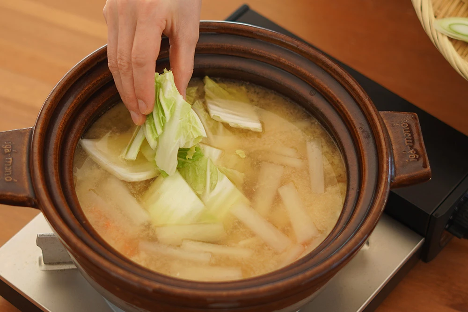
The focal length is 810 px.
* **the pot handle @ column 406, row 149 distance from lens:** 67 cm
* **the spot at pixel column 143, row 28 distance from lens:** 66 cm
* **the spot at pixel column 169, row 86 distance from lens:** 69 cm
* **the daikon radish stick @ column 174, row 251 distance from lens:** 67 cm
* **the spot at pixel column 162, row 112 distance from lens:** 70 cm
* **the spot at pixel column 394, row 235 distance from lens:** 81 cm
